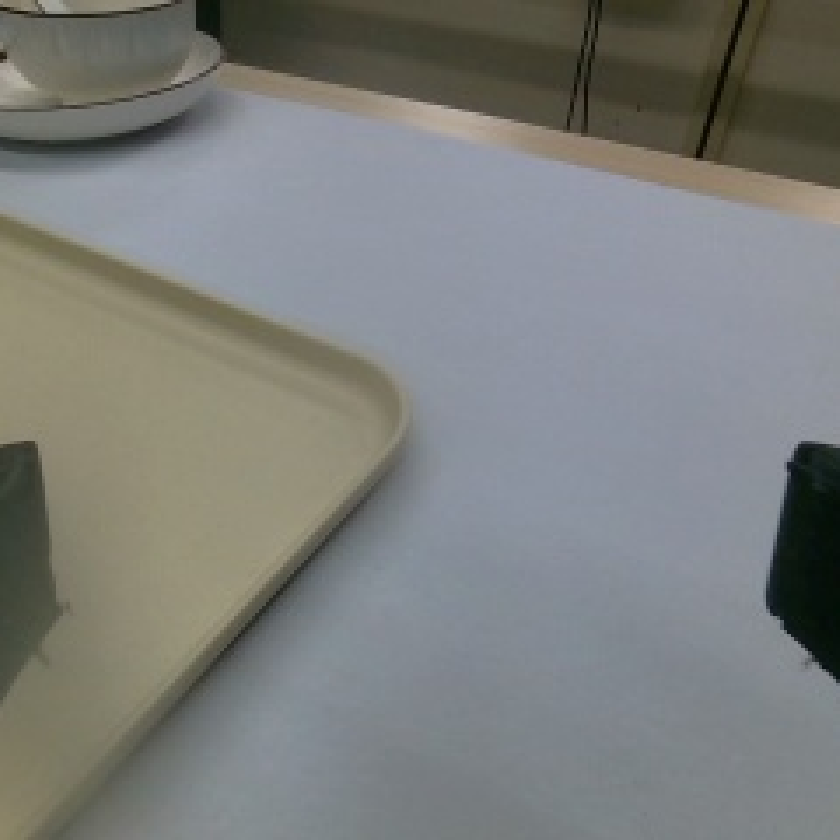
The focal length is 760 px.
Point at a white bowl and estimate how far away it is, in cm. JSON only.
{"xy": [92, 47], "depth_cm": 39.6}
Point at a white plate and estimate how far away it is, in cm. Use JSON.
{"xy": [12, 120], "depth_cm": 40.1}
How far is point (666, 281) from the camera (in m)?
0.317
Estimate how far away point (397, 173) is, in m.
0.400
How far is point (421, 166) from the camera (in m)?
0.408
